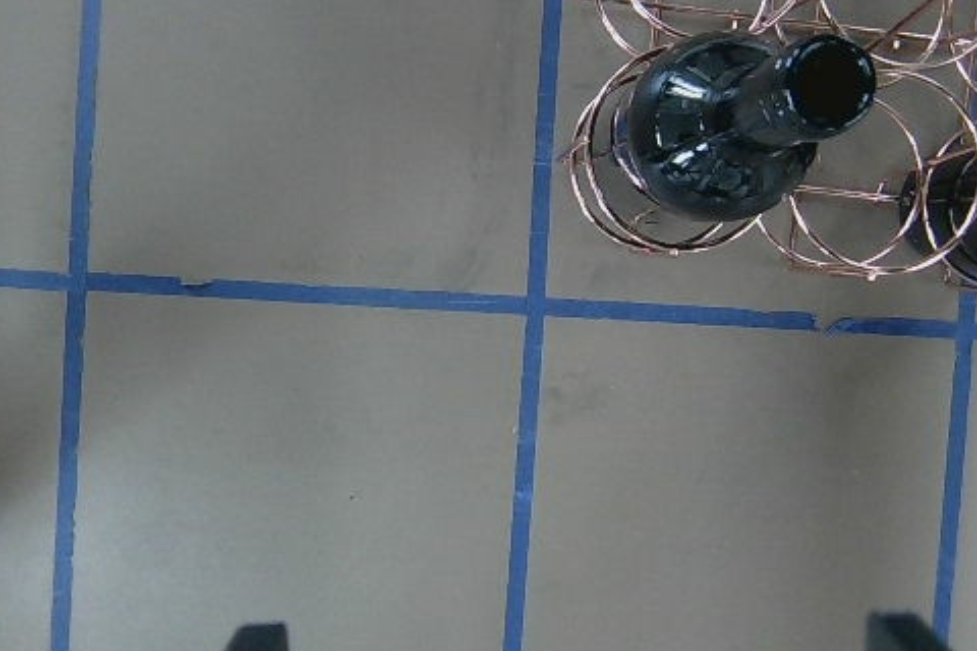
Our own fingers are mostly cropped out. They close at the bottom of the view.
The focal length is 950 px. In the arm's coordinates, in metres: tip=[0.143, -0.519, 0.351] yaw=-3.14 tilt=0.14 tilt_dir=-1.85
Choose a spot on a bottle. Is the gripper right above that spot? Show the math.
Bottle: at (729, 116)
Where the gripper would land: (501, 411)
Error right in the image: about 0.069 m
Error up in the image: about 0.117 m
Image right, in the arm's axes = (cos(yaw), sin(yaw)) = (cos(-3.14), sin(-3.14)) = (-1.000, -0.002)
Image up, in the arm's axes = (-sin(yaw), cos(yaw)) = (0.002, -1.000)
Move = error right * image right + error up * image up = 0.069 * (-1.000, -0.002) + 0.117 * (0.002, -1.000) = (-0.069, -0.117) m
Target = tip + move = (0.143, -0.519) + (-0.069, -0.117) = (0.074, -0.636) m
Length of the move = sqrt((-0.069)^2 + (-0.117)^2) = 0.136 m
Lined up (within 0.02 m)? 0.136 >= 0.02, so no
